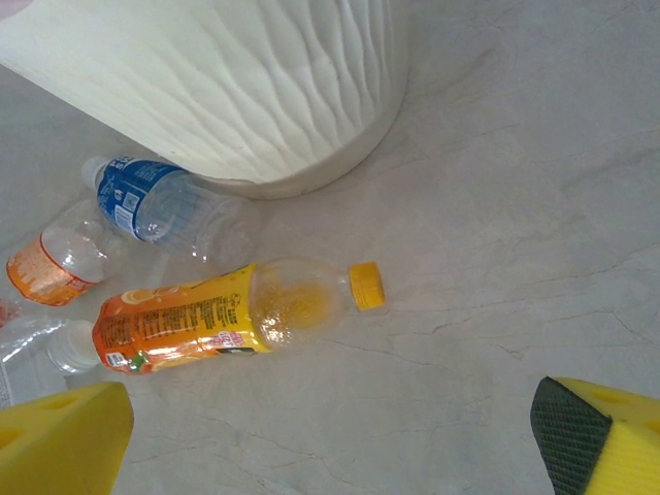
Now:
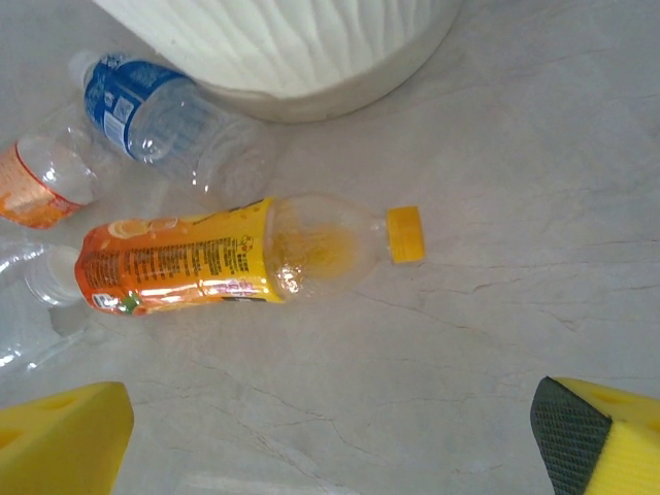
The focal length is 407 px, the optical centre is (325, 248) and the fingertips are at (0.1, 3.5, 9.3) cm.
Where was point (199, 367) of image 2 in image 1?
[203, 420]
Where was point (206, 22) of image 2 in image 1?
[195, 141]
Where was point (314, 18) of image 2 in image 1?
[278, 130]
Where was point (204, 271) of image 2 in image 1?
[201, 326]
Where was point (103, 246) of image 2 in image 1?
[117, 312]
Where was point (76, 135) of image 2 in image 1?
[91, 225]
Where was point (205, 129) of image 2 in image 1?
[199, 209]
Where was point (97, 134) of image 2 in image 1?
[108, 223]
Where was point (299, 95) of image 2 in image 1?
[274, 180]
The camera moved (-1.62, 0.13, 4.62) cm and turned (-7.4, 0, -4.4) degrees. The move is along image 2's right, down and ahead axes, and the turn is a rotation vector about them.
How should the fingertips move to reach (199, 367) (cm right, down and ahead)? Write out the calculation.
Same point in image 1: (203, 420)
Lens distortion: small
Without the rotation = (203, 420) rotated by (7.4, 0, 4.4) degrees = (198, 352)
Parallax in y = 352 - 367 = -15 px
Pixels from centre = 352 - 248 = 104 px
Depth = (focal length * move down - pixels from centre * move ahead) / parallax = (407 * 0.13 - 104 * 4.62) / (-15) = (52.91 - 480.48) / (-15) = -427.57 / (-15) = 28.5 cm
Right of the camera = (x - centre x) * depth / focal length = (199 - 325) * 28.5 / 407 = -8.8 cm
Down from the camera = (y - centre y) * depth / focal length = (367 - 248) * 28.5 / 407 = 8.3 cm
Offset = (right, down, depth) - fingertips = (-8.8, 8.3, 28.5) - (0.1, 3.5, 9.3) = (-8.9, 4.8, 19.2) cm
Would closing now pinch that exact spot? no
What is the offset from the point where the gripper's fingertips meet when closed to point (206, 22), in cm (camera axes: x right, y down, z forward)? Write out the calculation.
Same point in image 1: (195, 141)
Lens distortion: small
Without the rotation = (195, 141) rotated by (7.4, 0, 4.4) degrees = (200, 72)
Parallax in y = 72 - 22 = 50 px
Pixels from centre = 72 - 248 = -176 px
Depth = (focal length * move down - pixels from centre * move ahead) / parallax = (407 * 0.13 - (-176) * 4.62) / 50 = (52.91 - (-813.12)) / 50 = 866.03 / 50 = 17.3 cm
Right of the camera ≈ -5.1 cm
Down from the camera ≈ -9.8 cm
Offset = (right, down, depth) - fingertips = (-5.1, -9.8, 17.3) - (0.1, 3.5, 9.3) = (-5.2, -13.3, 8.0) cm
Would closing now pinch that exact spot? no
